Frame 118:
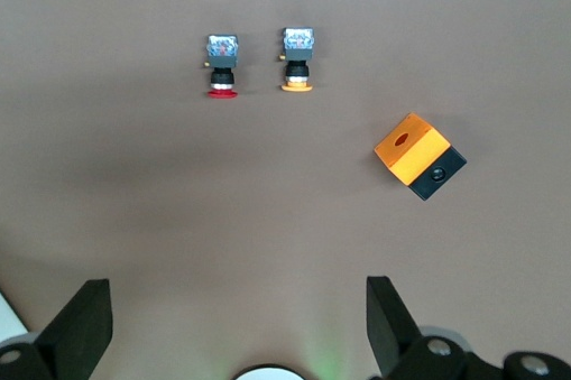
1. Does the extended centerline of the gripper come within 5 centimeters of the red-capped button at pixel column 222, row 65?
nope
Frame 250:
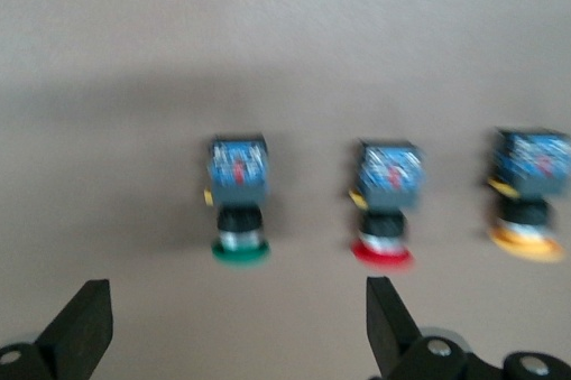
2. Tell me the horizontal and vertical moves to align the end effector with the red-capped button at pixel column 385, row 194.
8.2 centimeters right; 0.8 centimeters up
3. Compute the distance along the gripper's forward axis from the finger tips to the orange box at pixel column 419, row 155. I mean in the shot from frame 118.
34.7 centimeters
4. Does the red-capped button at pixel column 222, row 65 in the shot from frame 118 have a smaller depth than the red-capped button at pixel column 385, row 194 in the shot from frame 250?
nope
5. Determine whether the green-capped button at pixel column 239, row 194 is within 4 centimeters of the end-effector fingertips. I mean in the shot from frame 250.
nope
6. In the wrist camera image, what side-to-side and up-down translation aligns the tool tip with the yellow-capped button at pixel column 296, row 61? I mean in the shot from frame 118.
5.0 centimeters right; 9.7 centimeters up
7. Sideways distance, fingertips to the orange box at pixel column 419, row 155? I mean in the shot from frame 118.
19.3 centimeters right
